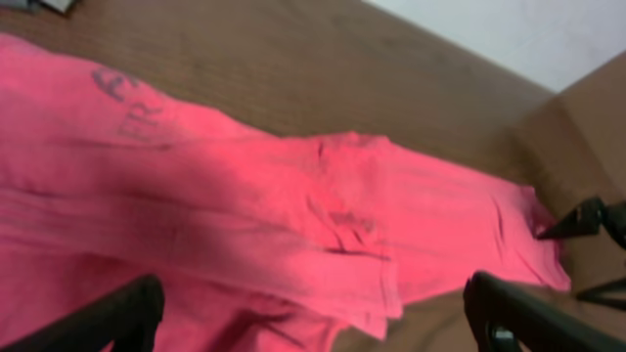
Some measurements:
[request] How far off is the surface at (583, 300) from whoever took this picture?
Options: 43.0 cm | 27.2 cm
[reply] 43.0 cm
[request] What's the depth of the surface at (212, 27) in this frame?
Options: 23.8 cm | 34.9 cm
[reply] 34.9 cm
[request] camera to the surface at (47, 168) distance pls
Options: 40.8 cm | 20.6 cm | 81.0 cm
[reply] 20.6 cm
